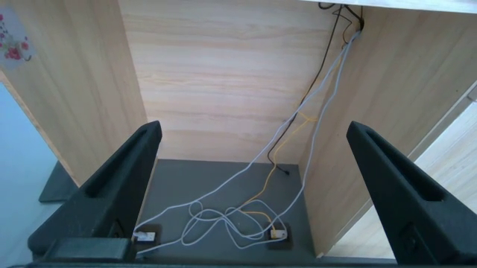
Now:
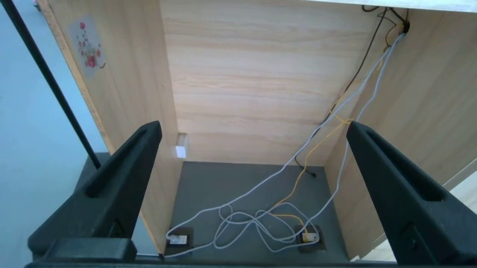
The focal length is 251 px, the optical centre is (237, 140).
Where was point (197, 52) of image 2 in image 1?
[159, 49]
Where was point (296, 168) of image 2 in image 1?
[268, 166]
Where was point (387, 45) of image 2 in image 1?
[345, 42]
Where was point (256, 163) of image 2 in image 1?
[230, 161]
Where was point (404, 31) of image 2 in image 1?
[360, 29]
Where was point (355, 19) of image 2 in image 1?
[312, 16]
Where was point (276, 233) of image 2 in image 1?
[245, 230]
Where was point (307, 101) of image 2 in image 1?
[273, 98]
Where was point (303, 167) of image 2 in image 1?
[274, 165]
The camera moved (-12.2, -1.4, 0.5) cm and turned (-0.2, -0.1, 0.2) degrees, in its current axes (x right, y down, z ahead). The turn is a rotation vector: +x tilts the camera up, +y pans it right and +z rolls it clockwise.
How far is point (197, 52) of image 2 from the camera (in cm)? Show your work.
Same point in image 1: (159, 49)
Lens distortion: small
Without the rotation = (159, 49) rotated by (0.2, 0.1, -0.2) degrees = (159, 48)
Parallax in x = 159 - 197 = -38 px
Pixels from centre = 159 - 237 = -78 px
Depth = (focal length * move right - pixels from centre * move ahead) / parallax = (251 * (-12.2) - (-78) * 0.5) / (-38) = (-3062.2 - (-39)) / (-38) = -3023.2 / (-38) = 79.6 cm
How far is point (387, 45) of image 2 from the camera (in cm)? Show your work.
Same point in image 1: (345, 42)
Lens distortion: small
Without the rotation = (345, 42) rotated by (0.2, 0.1, -0.2) degrees = (345, 41)
Parallax in x = 345 - 387 = -42 px
Pixels from centre = 345 - 237 = 108 px
Depth = (focal length * move right - pixels from centre * move ahead) / parallax = (251 * (-12.2) - 108 * 0.5) / (-42) = (-3062.2 - 54) / (-42) = -3116.2 / (-42) = 74.2 cm
